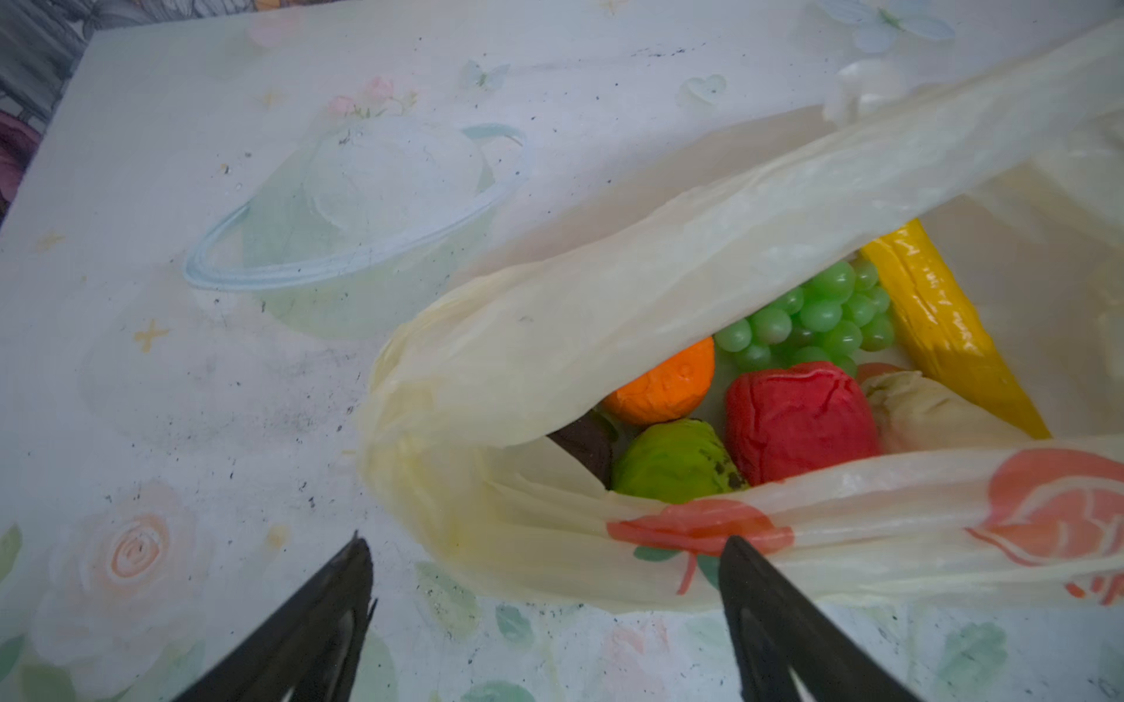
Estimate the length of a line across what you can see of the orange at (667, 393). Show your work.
Physical size ≈ 5.4 cm
Opposite edges: (622, 420), (714, 365)
Apparent size = √((714 - 622)² + (420 - 365)²) = 107 px
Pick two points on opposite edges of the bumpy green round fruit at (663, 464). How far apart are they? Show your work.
Physical size ≈ 5.3 cm
Opposite edges: (612, 477), (726, 450)
Apparent size = √((726 - 612)² + (477 - 450)²) = 117 px
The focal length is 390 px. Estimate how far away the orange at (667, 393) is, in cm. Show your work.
Distance = focal length · physical size / apparent size = 390 · 5.4 / 107 = 19.7 cm
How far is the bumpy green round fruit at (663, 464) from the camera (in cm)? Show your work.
Distance = focal length · physical size / apparent size = 390 · 5.3 / 117 = 17.7 cm
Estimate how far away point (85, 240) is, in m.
0.309
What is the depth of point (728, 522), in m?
0.130
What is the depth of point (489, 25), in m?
0.380
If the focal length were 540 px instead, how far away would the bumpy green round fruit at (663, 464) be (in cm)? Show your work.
Distance = focal length · physical size / apparent size = 540 · 5.3 / 117 = 24.5 cm
